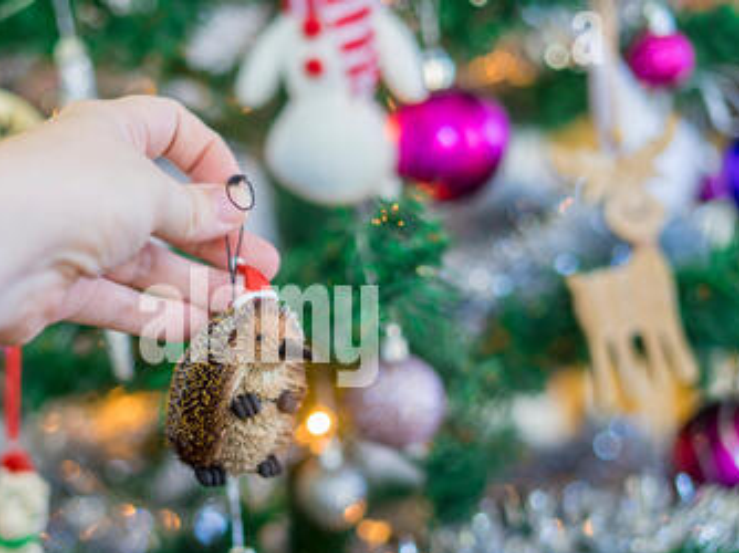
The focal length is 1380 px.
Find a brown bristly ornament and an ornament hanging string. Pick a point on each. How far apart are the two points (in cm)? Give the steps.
Brown bristly ornament: at (240, 383), depth ~ 43.1 cm
Ornament hanging string: at (242, 204), depth ~ 45.6 cm
Gap across the image ~ 5.9 cm
Depth gap = 45.6 - 43.1 = 2.5 cm
Straight-line distance = sqrt(gap across the image**2 + depth gap**2) = sqrt(5.9**2 + 2.5**2) = 6.4 cm
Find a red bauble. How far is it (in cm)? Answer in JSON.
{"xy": [450, 142], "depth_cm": 67.2}
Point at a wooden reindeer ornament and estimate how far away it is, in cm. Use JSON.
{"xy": [631, 288], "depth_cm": 71.0}
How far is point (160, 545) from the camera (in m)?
0.730
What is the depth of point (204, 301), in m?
0.474
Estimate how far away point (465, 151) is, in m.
0.677
